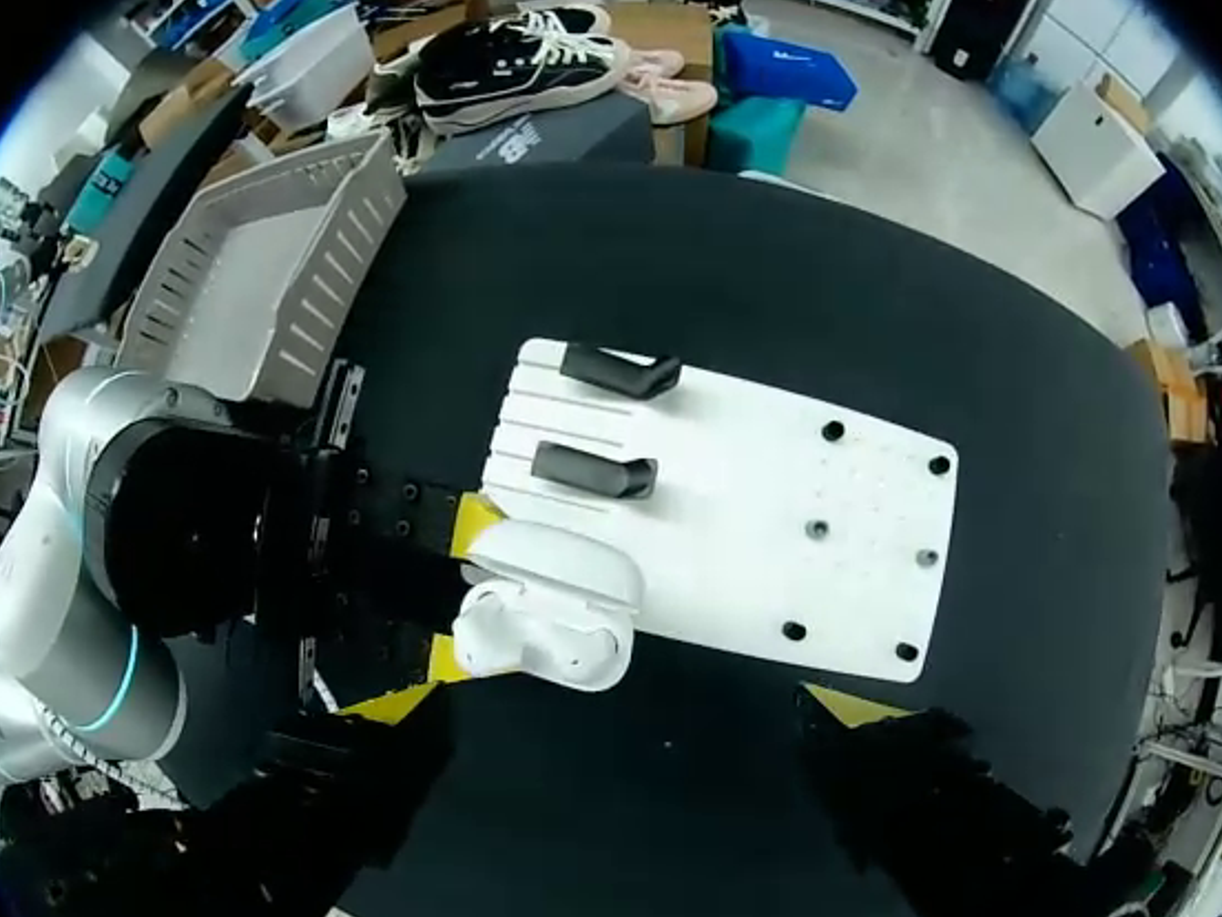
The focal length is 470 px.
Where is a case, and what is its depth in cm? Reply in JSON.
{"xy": [550, 614], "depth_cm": 12.3}
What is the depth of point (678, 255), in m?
0.29
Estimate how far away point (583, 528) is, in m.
0.27
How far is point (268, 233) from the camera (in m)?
0.33
